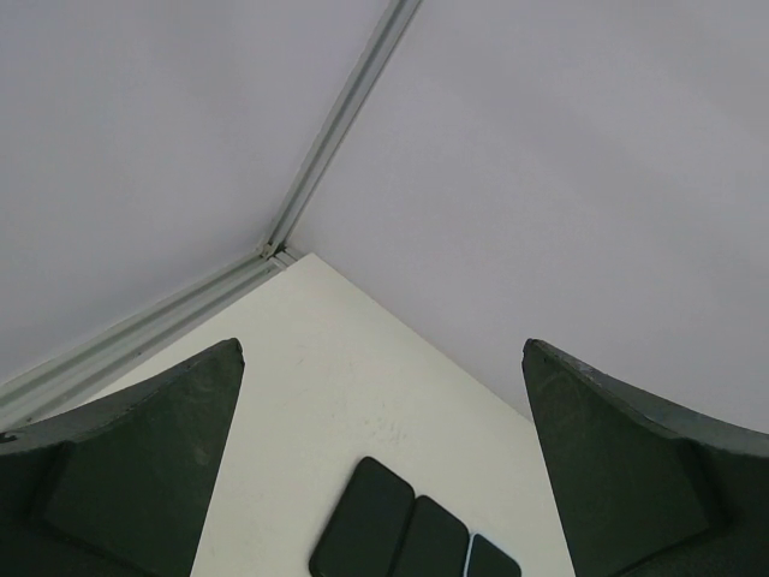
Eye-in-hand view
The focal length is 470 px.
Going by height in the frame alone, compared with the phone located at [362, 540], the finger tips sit higher.
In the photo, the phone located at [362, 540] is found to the left of the gripper.
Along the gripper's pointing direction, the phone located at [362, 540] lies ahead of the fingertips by 0.9 inches.
